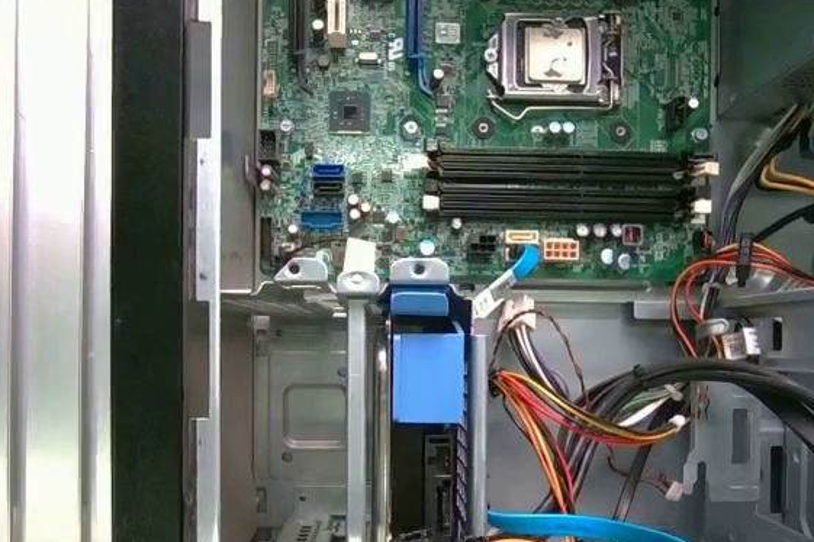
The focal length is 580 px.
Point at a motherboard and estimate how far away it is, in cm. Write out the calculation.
Pixel: (460, 128)
Edges: (259, 136), (708, 136)
Apparent span = 708 - 259 = 449 px
Physical span ~ 24.4 cm
Distance from the camera = focal length * physical span / apparent span = 580 * 24.4 / 449 = 31.5 cm
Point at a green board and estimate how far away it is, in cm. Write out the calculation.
Pixel: (666, 26)
Edges: (277, 136), (703, 136)
Apparent span = 703 - 277 = 426 px
Physical span ~ 23.2 cm
Distance from the camera = focal length * physical span / apparent span = 580 * 23.2 / 426 = 31.6 cm
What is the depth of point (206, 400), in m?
0.16
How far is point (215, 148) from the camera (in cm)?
15.8
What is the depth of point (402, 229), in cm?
30.9
